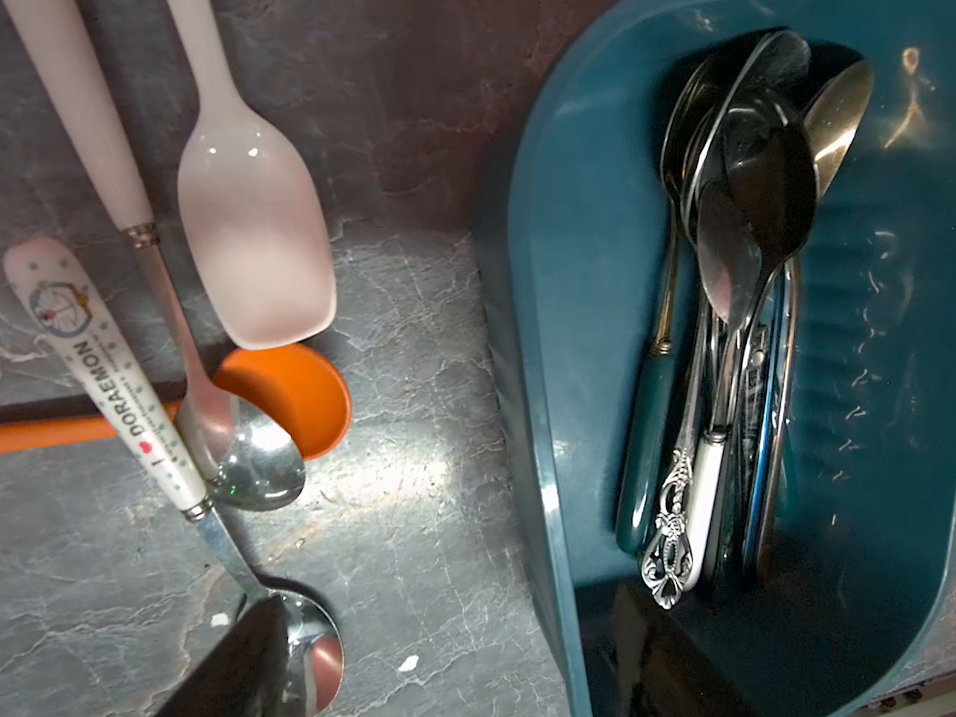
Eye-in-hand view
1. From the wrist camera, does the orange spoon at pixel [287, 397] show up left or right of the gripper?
Left, no doubt.
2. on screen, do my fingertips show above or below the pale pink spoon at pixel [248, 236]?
In the picture, the fingertips are below the pale pink spoon at pixel [248, 236].
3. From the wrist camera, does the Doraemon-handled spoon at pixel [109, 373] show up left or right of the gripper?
Left, no doubt.
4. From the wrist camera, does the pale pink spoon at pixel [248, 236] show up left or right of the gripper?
Left, no doubt.
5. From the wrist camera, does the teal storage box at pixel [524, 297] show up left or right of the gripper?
Right, no doubt.
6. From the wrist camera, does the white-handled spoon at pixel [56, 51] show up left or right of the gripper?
Left, no doubt.
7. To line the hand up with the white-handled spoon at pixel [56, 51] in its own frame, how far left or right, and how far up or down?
The gripper should go 9.9cm left and 9.2cm up.
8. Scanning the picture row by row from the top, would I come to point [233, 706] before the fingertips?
No.
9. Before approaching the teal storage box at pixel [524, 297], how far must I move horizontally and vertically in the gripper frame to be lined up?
Move the gripper 1.6cm right and 4.4cm up.
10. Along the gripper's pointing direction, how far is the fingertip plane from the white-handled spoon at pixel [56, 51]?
Roughly 7.9cm ahead of the tips.
